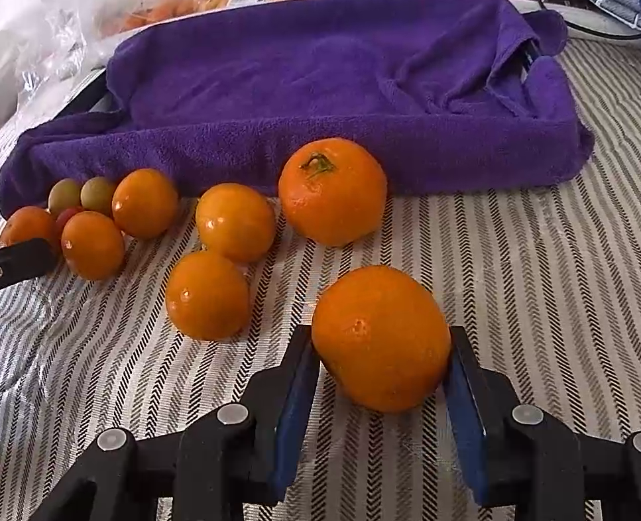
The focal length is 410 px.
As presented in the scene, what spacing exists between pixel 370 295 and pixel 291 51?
26.3 centimetres

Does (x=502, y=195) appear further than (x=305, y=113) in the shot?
No

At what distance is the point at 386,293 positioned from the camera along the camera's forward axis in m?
0.100

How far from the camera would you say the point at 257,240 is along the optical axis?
0.159 metres

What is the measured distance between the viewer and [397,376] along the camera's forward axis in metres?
0.093

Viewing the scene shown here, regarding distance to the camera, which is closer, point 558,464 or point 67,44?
point 558,464

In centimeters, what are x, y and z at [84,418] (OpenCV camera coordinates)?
(-9.6, 6.3, 13.5)

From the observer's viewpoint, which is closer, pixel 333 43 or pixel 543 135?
pixel 543 135

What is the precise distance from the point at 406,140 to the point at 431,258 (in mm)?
49

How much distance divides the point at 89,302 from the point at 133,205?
0.052 meters

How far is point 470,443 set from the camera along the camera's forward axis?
7.2 cm

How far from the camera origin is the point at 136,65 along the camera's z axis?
0.305 m

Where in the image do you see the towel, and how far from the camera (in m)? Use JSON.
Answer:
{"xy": [306, 94], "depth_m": 0.243}

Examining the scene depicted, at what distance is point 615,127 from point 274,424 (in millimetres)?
243

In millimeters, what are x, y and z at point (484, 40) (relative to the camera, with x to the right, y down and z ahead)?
(115, -160, 247)

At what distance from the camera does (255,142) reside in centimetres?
17.4

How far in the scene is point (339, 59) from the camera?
26.5cm

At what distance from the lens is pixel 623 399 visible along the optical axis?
0.337 feet
